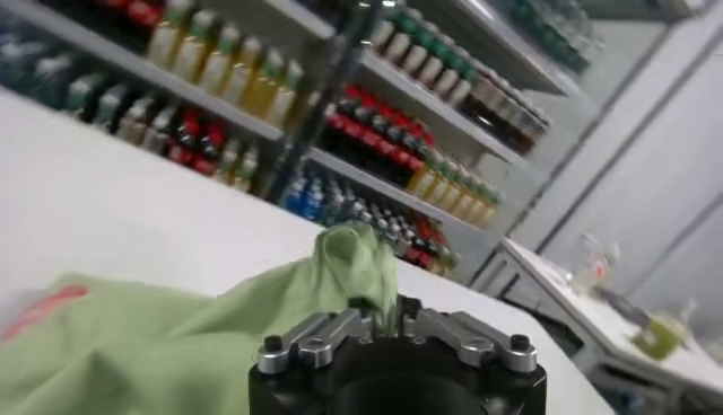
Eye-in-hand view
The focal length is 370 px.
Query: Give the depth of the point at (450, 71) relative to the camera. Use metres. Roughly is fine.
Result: Depth: 1.32 meters.
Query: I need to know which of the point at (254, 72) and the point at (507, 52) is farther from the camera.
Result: The point at (507, 52) is further away.
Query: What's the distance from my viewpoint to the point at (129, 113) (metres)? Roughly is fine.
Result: 1.09 meters.
